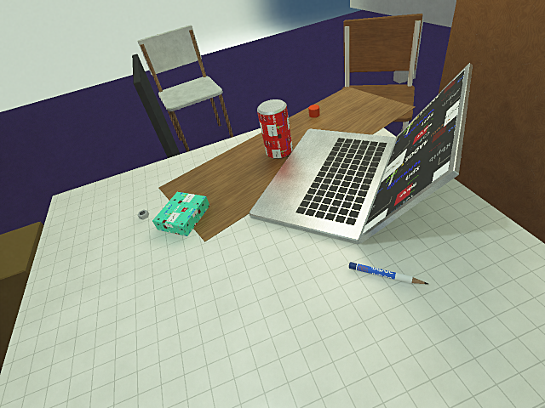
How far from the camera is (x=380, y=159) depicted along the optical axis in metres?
0.674

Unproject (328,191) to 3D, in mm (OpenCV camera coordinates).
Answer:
(110, -24, 626)

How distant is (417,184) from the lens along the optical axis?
442 mm

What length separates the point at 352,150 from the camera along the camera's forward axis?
714mm

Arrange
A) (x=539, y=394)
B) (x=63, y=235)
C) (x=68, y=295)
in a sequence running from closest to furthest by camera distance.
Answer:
(x=539, y=394)
(x=68, y=295)
(x=63, y=235)

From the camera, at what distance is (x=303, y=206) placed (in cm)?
60.7

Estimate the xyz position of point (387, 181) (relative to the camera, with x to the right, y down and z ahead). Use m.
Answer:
(0.208, -0.041, 0.579)

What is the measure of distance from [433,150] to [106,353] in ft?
1.849

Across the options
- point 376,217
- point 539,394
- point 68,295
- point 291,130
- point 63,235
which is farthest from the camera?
point 291,130

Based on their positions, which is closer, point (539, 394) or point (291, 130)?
point (539, 394)

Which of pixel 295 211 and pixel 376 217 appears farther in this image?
pixel 295 211

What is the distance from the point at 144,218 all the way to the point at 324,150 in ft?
1.395

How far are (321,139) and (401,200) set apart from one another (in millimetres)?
348

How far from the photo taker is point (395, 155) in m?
0.635

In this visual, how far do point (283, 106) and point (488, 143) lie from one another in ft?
2.125

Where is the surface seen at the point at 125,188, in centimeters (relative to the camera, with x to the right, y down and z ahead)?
(-35.7, -3.8, 77.5)

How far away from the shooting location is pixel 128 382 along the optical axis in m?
0.431

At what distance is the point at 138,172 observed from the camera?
0.816 metres

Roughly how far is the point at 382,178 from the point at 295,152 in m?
0.219

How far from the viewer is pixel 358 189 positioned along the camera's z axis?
2.029 feet

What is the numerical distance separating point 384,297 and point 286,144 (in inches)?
16.08

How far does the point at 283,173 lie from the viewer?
2.272 feet

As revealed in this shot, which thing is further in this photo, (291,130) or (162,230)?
(291,130)
